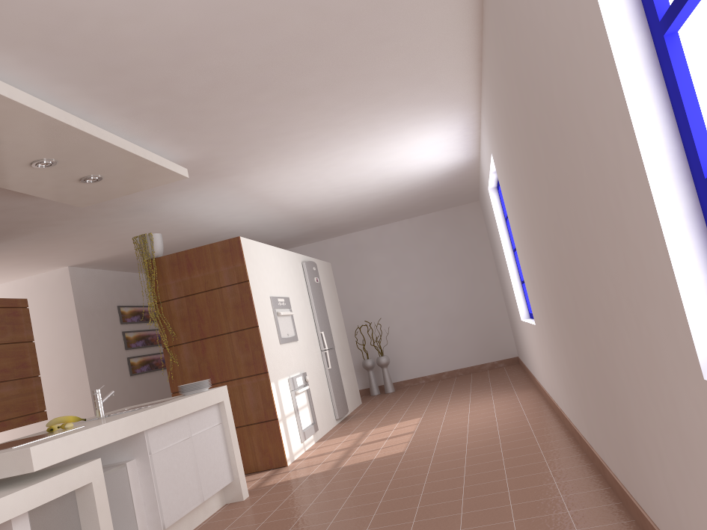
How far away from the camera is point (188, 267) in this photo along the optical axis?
583 cm

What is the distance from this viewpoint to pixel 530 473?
3.66 meters

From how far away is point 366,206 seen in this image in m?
8.48

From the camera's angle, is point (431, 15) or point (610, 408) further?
point (431, 15)

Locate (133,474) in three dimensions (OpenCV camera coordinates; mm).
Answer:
(-1197, 1140, 3606)

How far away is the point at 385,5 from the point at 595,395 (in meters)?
2.10

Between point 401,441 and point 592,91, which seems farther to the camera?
point 401,441

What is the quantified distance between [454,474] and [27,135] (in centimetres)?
309

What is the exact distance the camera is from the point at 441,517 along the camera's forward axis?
3224mm

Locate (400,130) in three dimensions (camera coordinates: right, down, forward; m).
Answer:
(0.39, -1.11, 5.46)

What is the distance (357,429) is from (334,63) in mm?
4101

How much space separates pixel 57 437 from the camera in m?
2.94

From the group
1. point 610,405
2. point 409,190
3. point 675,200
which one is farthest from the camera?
point 409,190

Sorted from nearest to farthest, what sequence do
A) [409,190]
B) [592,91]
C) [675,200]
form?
[675,200], [592,91], [409,190]

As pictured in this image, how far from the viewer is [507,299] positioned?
8779mm

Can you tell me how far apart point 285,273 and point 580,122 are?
522 cm

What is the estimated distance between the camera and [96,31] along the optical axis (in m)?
2.90

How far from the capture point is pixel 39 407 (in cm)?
631

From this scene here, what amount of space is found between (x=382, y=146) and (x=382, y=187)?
1.69 metres

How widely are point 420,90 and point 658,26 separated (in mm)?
3310

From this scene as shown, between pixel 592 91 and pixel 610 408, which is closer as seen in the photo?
pixel 592 91

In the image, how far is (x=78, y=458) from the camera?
147 inches

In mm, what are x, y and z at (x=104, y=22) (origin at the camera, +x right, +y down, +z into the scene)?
(-1074, -1048, 2846)
